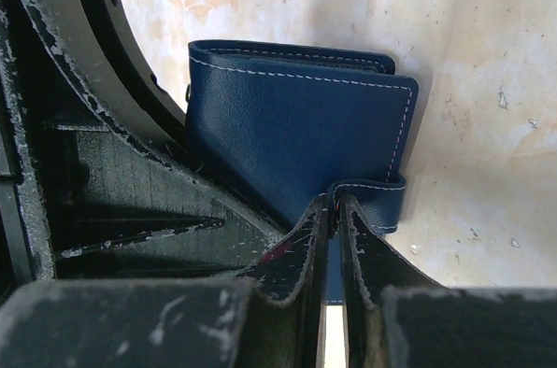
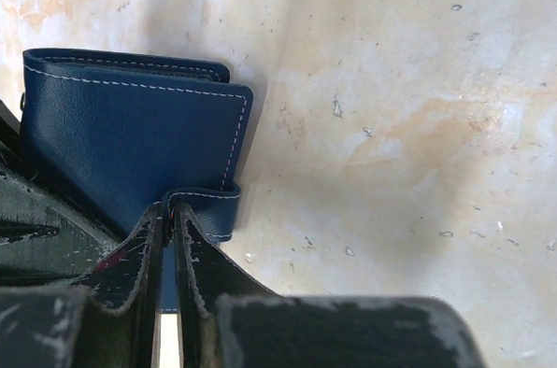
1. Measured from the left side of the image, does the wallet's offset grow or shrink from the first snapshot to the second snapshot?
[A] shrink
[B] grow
A
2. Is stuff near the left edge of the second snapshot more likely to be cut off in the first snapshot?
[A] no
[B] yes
A
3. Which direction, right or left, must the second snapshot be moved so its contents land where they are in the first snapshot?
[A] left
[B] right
B
